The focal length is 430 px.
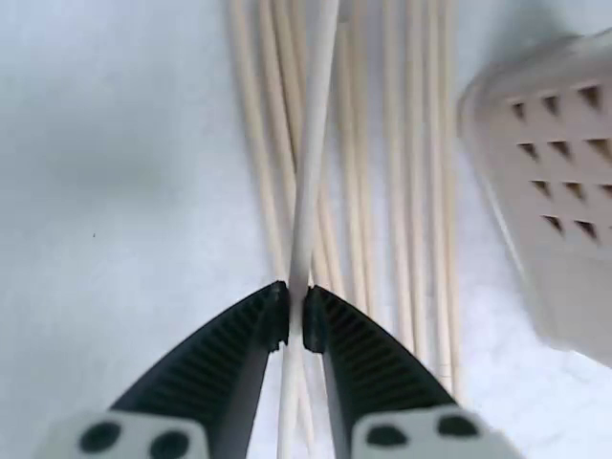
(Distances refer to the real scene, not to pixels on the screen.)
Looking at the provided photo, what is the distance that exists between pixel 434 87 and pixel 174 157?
122mm

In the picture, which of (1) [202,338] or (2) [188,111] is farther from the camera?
(2) [188,111]

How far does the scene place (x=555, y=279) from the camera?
0.656 ft

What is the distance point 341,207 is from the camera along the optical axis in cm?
20.2

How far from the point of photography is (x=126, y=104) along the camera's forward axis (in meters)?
0.174

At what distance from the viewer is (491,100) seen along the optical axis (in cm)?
18.9

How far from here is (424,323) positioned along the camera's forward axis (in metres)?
0.220

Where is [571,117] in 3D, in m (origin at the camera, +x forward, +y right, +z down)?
(0.144, 0.090, -0.035)

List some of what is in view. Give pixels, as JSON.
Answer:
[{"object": "single chopstick", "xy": [316, 143]}]

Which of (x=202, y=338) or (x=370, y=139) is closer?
(x=202, y=338)

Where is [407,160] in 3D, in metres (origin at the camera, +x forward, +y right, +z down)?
(0.206, 0.051, -0.030)

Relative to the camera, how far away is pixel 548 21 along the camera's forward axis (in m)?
0.213

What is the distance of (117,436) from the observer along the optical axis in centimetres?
7.3

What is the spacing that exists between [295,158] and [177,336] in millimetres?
94

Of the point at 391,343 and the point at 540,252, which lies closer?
the point at 391,343

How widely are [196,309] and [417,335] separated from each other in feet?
0.363

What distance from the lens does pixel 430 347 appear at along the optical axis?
22.3cm

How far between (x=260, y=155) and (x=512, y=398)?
191mm
